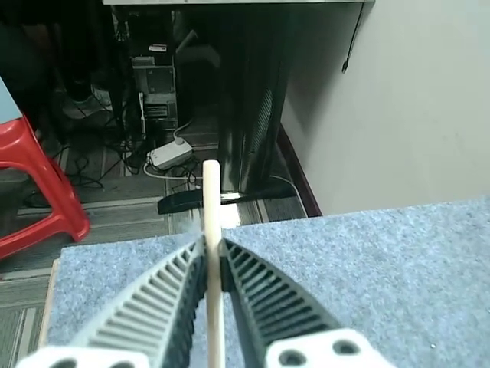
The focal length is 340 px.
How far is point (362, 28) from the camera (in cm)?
85.7
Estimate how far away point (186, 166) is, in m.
1.30
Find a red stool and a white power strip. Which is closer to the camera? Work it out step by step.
Red stool: at (21, 151), depth ≈ 76.0 cm
White power strip: at (169, 155), depth ≈ 128.5 cm
Depths: 76.0 < 128.5
Closer to the camera: red stool
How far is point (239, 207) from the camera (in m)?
1.19
